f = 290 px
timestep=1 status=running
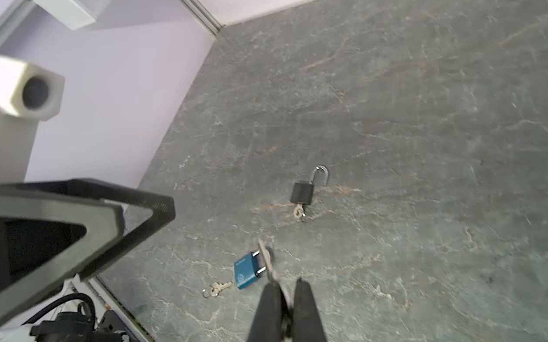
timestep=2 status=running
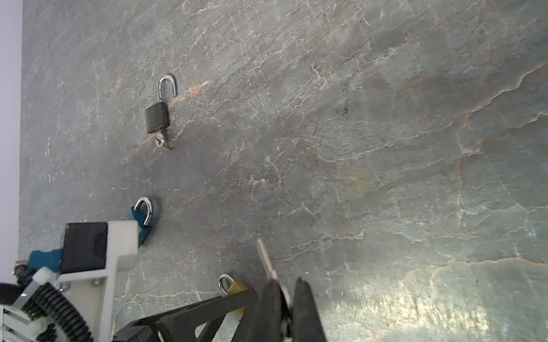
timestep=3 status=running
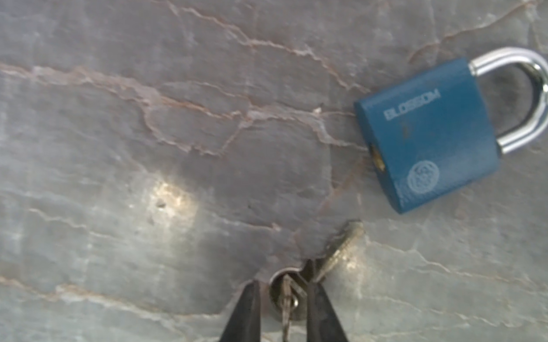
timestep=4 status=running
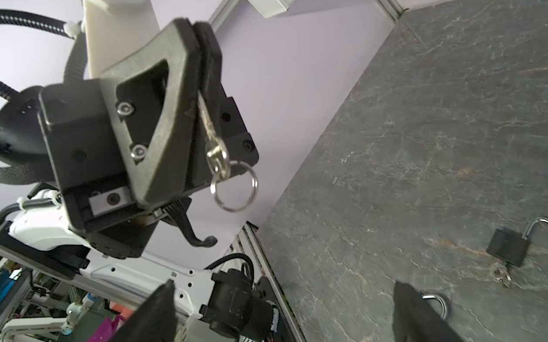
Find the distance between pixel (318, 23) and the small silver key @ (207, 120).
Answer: Roughly 0.762 meters.
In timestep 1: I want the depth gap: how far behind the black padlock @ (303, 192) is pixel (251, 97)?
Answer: That's about 0.194 meters.
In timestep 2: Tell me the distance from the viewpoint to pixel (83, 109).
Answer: The depth is 0.486 meters.
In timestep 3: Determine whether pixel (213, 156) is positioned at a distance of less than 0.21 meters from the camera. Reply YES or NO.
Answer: YES.
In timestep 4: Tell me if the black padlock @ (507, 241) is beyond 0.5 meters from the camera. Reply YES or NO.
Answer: NO.
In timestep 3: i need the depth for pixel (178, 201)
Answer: Approximately 0.105 meters.
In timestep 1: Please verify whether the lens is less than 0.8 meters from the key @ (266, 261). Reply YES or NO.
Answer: YES.
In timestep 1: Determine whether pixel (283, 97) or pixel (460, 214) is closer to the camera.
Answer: Pretty sure it's pixel (460, 214).
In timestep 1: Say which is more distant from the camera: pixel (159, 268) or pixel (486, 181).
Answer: The farther one is pixel (159, 268).
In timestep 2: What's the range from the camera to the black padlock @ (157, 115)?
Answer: About 0.351 meters.
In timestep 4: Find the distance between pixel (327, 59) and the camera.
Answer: That's 0.793 meters.
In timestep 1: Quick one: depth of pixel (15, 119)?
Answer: 0.189 meters.
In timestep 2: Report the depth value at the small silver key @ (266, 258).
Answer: Around 0.269 meters.
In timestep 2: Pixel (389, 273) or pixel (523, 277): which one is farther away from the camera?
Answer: Pixel (389, 273) is further away.
